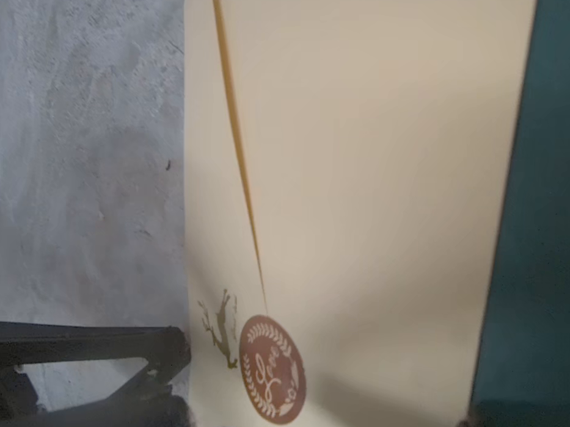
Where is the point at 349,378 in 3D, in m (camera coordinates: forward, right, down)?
(0.115, 0.019, 0.044)

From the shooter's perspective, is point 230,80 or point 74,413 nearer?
point 74,413

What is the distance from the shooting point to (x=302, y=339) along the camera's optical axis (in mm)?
127

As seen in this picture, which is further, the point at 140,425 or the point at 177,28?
the point at 177,28

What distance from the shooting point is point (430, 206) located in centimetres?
9.3

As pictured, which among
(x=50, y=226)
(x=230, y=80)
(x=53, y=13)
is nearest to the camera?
(x=230, y=80)

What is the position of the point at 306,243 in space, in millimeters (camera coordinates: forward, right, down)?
(121, 7, 8)

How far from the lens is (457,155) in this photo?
8.7 cm

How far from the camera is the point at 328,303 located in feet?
0.386

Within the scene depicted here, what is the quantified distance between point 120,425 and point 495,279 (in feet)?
0.331

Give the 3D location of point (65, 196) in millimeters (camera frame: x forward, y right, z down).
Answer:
(243, -116, -9)

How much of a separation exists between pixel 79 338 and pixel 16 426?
5.4 cm

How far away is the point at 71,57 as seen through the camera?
21.7 cm

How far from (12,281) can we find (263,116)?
28.3 cm

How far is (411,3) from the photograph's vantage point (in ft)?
0.296

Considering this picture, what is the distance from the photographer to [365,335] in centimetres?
11.0

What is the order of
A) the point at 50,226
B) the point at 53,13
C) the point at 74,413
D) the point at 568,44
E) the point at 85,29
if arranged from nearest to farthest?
the point at 568,44
the point at 74,413
the point at 85,29
the point at 53,13
the point at 50,226

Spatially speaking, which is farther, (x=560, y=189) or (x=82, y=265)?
(x=82, y=265)

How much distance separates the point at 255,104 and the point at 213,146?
25mm

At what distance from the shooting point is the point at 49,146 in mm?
250

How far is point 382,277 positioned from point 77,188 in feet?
0.605

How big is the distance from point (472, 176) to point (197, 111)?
0.333 ft

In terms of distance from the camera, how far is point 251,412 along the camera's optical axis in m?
0.149
